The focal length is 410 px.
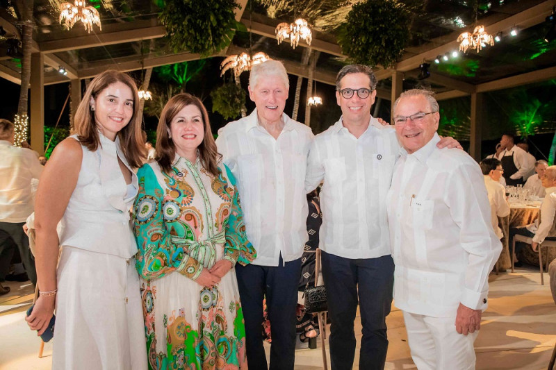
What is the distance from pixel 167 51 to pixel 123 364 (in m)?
10.8

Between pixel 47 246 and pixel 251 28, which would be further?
pixel 251 28

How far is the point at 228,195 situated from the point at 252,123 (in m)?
0.51

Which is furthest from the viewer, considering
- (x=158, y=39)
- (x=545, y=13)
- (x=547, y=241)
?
(x=158, y=39)

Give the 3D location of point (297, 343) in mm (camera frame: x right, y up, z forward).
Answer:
(186, -1488, 3828)

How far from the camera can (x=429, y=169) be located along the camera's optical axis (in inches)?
79.4

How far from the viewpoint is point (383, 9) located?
6352 mm

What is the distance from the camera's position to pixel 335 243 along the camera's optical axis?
2.52m

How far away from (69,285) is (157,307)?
1.42 feet

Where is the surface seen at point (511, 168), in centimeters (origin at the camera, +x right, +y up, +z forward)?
(510, 36, 891)

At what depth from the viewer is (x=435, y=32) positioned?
28.1 ft

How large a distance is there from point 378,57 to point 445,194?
5.11m

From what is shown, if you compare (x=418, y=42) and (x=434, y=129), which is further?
(x=418, y=42)

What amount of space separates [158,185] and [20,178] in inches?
151

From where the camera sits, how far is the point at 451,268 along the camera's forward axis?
1969mm

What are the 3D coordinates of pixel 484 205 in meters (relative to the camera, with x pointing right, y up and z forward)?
(0.96, -0.09, 1.90)

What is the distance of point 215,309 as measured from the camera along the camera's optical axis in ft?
7.06

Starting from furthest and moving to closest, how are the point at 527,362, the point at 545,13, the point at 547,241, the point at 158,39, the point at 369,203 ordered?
1. the point at 158,39
2. the point at 545,13
3. the point at 547,241
4. the point at 527,362
5. the point at 369,203

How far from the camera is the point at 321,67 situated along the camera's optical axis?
12953mm

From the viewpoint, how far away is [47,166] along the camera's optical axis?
177cm

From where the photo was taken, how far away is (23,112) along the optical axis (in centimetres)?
666

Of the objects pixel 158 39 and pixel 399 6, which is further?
pixel 158 39

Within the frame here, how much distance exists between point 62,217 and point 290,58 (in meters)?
11.4
